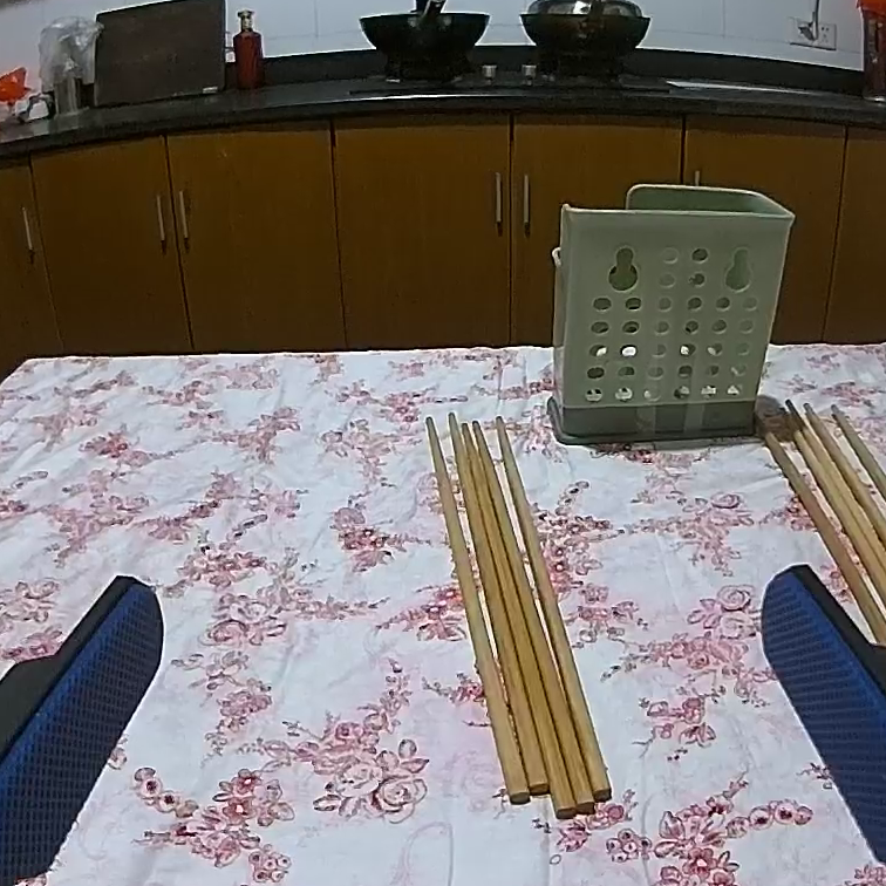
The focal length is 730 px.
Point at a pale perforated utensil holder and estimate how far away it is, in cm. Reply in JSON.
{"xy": [670, 279], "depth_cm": 39.0}
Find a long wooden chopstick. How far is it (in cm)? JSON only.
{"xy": [520, 501], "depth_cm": 37.2}
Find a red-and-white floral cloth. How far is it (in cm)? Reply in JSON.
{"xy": [299, 839], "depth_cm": 19.8}
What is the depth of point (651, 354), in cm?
41.1
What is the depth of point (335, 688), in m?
0.26
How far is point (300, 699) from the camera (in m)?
0.26
